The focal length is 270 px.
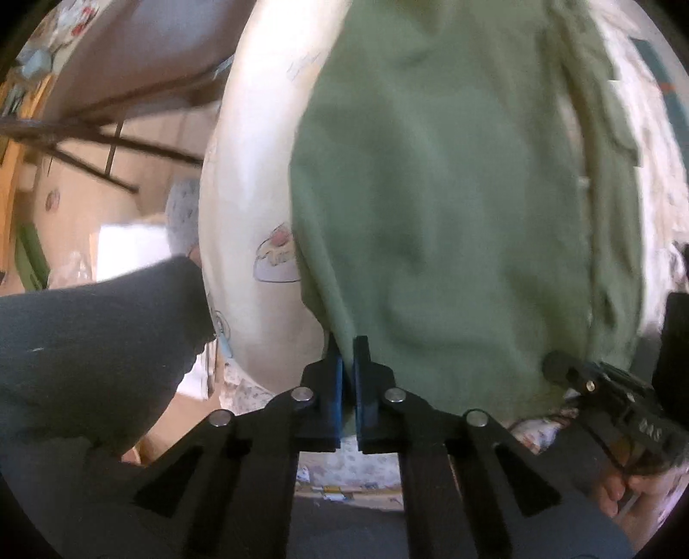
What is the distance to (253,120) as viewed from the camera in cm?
12.5

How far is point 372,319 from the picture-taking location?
13.8 cm

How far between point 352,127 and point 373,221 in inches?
2.11

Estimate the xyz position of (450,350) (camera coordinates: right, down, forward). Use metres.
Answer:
(0.057, 0.040, 0.139)

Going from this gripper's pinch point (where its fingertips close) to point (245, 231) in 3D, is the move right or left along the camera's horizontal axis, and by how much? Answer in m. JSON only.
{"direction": "left", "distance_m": 0.056}

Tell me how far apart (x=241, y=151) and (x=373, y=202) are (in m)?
0.08

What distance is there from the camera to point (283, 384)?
152 mm

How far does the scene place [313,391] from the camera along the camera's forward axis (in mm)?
80

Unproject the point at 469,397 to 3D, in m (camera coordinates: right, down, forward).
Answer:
(0.075, 0.073, 0.142)

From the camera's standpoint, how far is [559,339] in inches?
5.15

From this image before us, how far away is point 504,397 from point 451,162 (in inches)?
5.87

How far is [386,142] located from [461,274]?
0.08 meters

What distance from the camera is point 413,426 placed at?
0.07 meters

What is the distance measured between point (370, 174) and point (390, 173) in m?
0.01

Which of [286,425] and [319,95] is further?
[319,95]

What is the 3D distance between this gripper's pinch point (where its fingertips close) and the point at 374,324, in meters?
0.02

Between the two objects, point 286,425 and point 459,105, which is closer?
point 286,425

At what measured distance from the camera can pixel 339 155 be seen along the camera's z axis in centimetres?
13.1

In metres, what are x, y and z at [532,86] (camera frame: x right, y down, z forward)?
(0.133, -0.139, 0.118)

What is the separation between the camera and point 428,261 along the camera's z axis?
0.13m

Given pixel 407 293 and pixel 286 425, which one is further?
pixel 407 293

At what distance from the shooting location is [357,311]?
13.7 cm

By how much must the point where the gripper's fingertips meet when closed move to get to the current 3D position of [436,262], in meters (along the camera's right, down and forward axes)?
(0.046, -0.044, 0.004)

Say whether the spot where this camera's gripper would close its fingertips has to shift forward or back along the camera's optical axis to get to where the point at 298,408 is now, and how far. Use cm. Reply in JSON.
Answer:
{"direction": "back", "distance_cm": 5.8}

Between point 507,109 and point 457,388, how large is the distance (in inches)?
7.29
